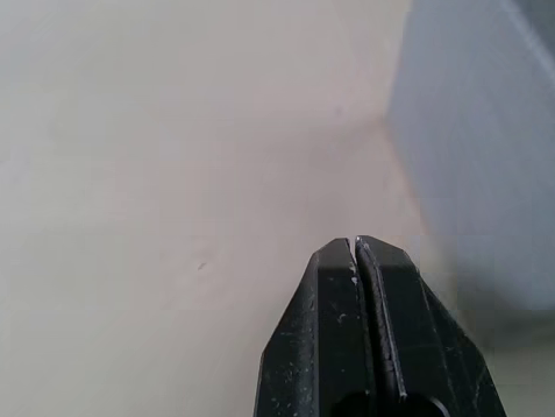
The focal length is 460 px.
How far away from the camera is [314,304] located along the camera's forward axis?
0.067m

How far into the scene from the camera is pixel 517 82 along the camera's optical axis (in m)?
0.068

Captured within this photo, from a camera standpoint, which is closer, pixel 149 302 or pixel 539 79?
pixel 539 79

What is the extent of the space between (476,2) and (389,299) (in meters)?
0.052

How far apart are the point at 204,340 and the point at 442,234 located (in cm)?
6.0

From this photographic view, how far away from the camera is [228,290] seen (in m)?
0.106

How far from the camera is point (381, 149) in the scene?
0.124 metres

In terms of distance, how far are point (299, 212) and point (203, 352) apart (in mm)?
40

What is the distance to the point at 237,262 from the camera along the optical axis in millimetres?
109

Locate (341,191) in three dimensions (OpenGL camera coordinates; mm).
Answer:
(17, 4, -118)

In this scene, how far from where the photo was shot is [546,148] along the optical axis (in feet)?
0.210

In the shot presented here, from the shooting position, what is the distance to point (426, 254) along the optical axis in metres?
0.109

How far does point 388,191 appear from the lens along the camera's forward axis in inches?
4.64

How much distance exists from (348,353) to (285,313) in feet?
0.043

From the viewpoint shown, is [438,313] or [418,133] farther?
[418,133]

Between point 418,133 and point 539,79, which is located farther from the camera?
point 418,133

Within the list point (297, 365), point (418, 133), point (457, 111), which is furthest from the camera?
point (418, 133)

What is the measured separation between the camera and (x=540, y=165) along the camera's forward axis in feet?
0.215

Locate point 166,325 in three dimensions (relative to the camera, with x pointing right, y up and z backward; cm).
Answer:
(-2.4, -2.6, -10.2)

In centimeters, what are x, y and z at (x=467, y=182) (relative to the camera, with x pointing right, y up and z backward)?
(3.7, 0.5, -8.7)

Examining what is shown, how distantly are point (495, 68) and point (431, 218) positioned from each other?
4.6 centimetres

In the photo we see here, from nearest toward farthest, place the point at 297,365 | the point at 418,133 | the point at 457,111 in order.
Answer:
the point at 297,365, the point at 457,111, the point at 418,133
